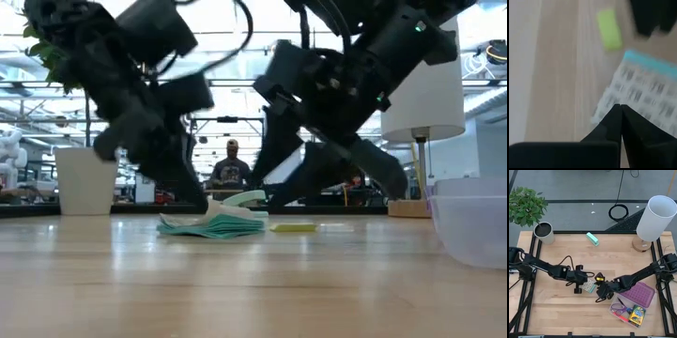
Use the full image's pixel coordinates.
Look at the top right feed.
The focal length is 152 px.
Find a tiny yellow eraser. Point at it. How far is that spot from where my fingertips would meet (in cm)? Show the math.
Where the fingertips would meet: at (621, 111), depth ≈ 11.0 cm
Tiny yellow eraser: at (609, 29), depth ≈ 17.1 cm
Forward = object depth - fingertip depth = 17.1 - 11.0 = 6.1 cm
Right of the fingertips ≈ -0.9 cm
Down from the fingertips ≈ -8.3 cm
Distance = √(forward² + right² + down²) = √(6.1² + (-0.9)² + (-8.3)²) = 10.3 cm
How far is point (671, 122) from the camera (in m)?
0.113
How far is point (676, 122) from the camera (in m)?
0.113
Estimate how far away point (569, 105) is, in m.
0.147
